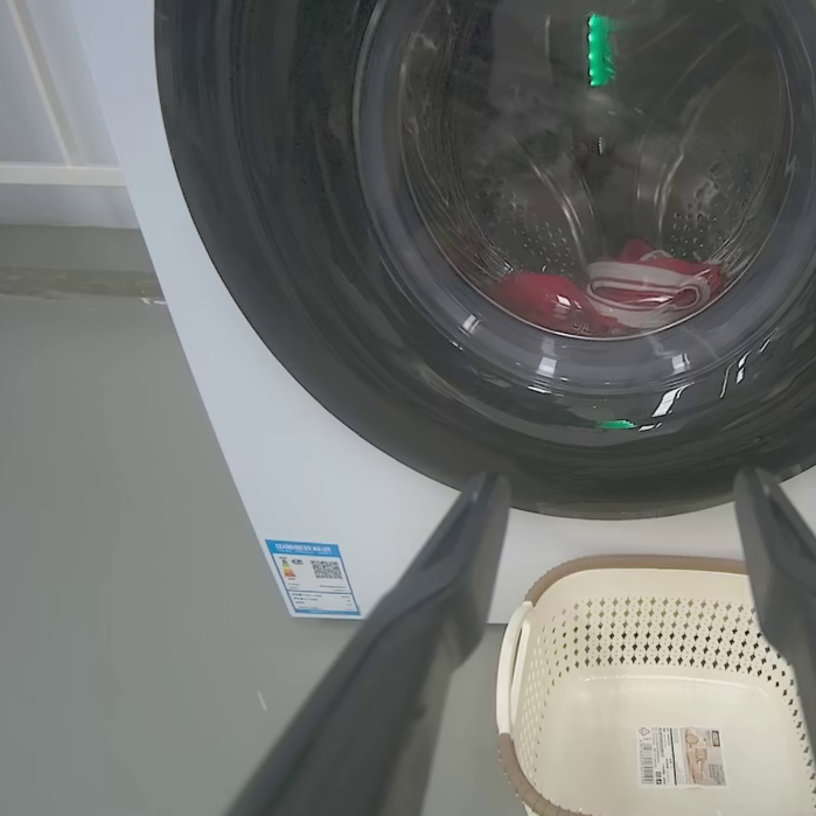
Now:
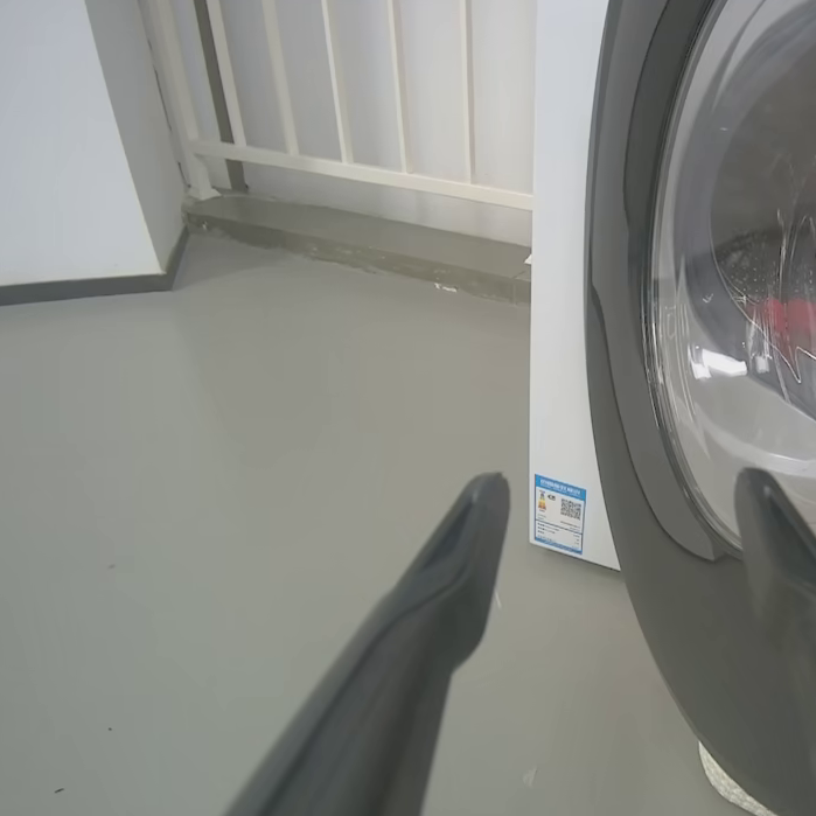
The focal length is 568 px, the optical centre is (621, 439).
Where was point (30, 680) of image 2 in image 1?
out of view
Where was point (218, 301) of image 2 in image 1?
out of view
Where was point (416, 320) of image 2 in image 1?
[122, 351]
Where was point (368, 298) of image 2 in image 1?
[53, 333]
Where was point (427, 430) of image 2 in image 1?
[144, 495]
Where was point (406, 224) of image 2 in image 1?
[95, 230]
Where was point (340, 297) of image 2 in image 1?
[13, 338]
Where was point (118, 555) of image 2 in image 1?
out of view
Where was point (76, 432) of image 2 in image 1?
out of view
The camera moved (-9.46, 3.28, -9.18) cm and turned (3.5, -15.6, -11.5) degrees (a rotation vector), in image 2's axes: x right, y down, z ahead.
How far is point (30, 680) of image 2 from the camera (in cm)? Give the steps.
Same point in image 1: out of view, so can't triangulate
Depth ≈ 55.7 cm
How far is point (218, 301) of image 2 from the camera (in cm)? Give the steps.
Same point in image 1: out of view, so can't triangulate
Depth ≈ 138.2 cm
